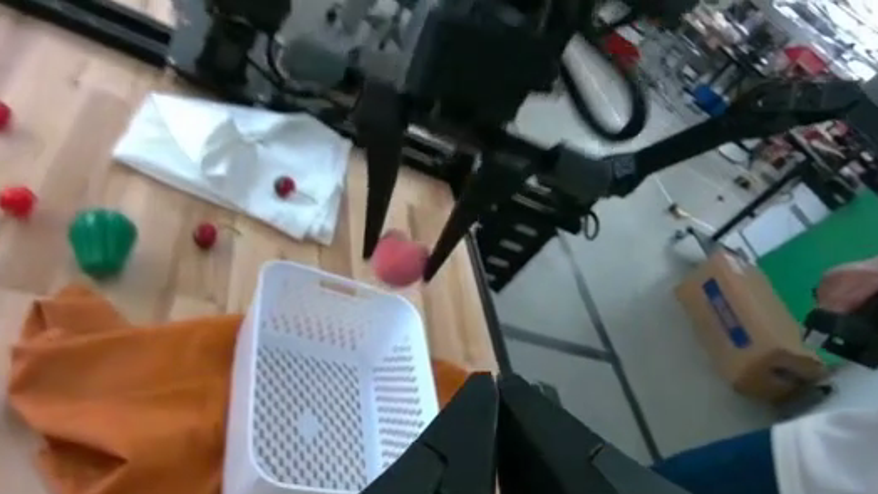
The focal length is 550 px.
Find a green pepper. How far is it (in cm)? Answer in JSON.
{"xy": [103, 233], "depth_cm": 43.0}
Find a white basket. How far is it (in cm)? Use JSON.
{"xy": [334, 387], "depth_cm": 50.1}
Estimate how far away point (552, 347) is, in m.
2.367
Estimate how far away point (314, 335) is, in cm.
51.0
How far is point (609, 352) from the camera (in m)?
2.616
